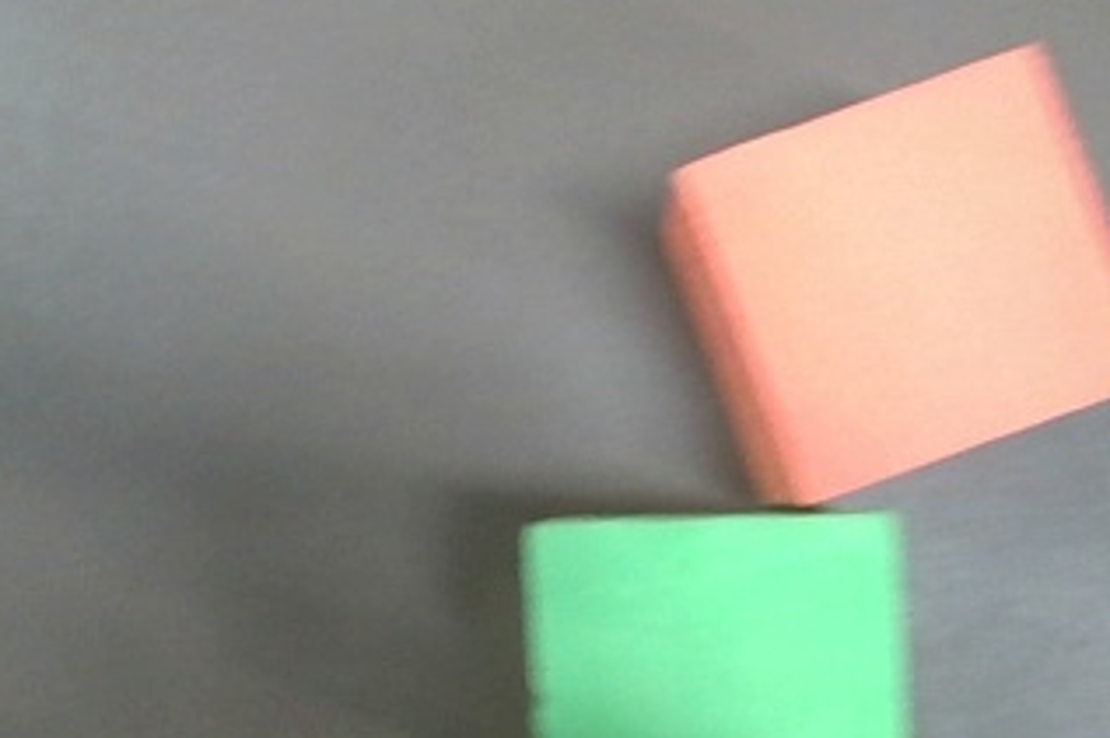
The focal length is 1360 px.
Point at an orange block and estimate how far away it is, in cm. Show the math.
Location: (901, 267)
Opposite edges: (847, 110), (969, 445)
Size in pixels = √((969 - 847)² + (445 - 110)²) = 357 px
Real size ≈ 5.7 cm
Depth = focal length · real size / size in pixels = 1360 · 5.7 / 357 = 21.7 cm
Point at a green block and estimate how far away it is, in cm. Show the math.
Location: (723, 694)
Opposite edges: (533, 707), (907, 699)
Size in pixels = √((907 - 533)² + (707 - 699)²) = 374 px
Real size ≈ 5.9 cm
Depth = focal length · real size / size in pixels = 1360 · 5.9 / 374 = 21.5 cm
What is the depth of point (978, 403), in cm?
21.5
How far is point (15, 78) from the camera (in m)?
0.284
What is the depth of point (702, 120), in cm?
27.8
